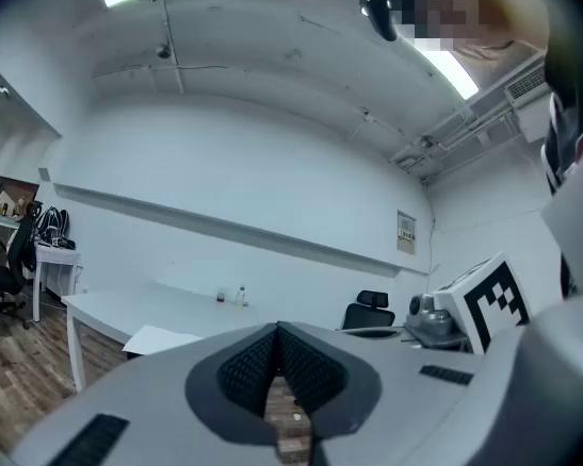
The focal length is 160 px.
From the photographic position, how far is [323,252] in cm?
170.8

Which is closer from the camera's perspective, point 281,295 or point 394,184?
point 281,295

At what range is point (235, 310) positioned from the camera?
1110mm

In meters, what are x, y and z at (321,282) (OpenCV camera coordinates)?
(0.317, 0.516, 1.635)

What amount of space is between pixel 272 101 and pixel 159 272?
230.6 centimetres

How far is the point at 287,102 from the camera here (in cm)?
170.1

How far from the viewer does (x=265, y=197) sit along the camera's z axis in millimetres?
1506

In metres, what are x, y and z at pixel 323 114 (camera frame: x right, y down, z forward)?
(0.422, -1.498, 1.792)

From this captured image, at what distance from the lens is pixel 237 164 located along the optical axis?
1.489 metres

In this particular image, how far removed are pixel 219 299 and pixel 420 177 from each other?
3.440 metres

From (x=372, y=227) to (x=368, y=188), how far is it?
1.625 ft

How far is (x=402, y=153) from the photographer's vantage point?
198.5 cm

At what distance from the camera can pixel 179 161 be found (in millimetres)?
1321

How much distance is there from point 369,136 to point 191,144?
2.218 m

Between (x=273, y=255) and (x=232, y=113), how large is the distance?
1722mm

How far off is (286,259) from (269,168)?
0.934 m

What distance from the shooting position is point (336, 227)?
1.660 metres

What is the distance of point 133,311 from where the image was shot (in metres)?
0.522

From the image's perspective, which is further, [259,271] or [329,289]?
[329,289]

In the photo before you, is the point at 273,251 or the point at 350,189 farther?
the point at 350,189

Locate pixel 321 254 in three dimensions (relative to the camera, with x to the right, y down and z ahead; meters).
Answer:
(0.318, 0.230, 1.695)
